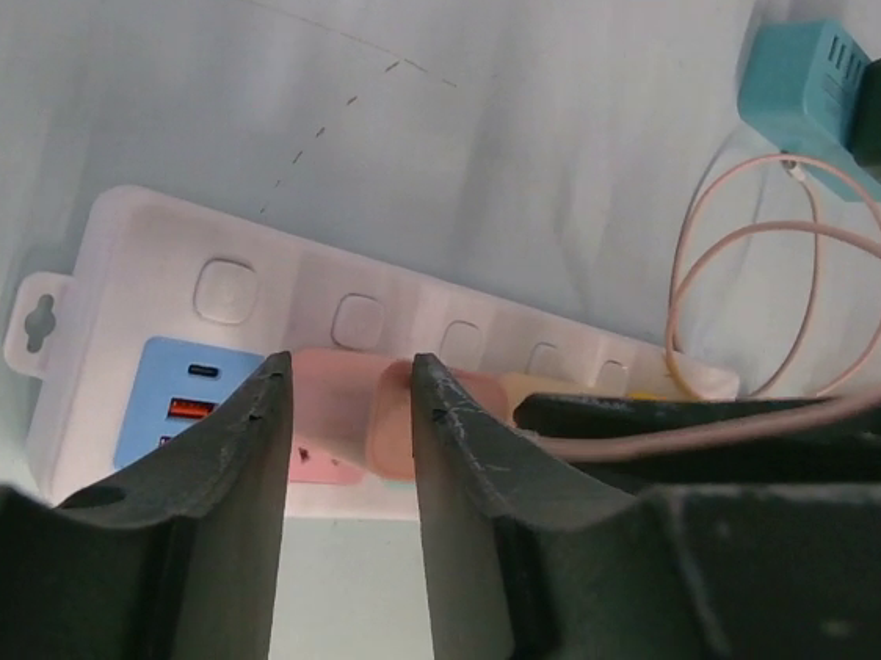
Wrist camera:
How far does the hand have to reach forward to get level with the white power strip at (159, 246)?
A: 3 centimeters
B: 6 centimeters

A

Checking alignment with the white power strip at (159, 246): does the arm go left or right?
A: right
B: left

B

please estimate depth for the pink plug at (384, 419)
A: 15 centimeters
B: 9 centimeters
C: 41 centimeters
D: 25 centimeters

A

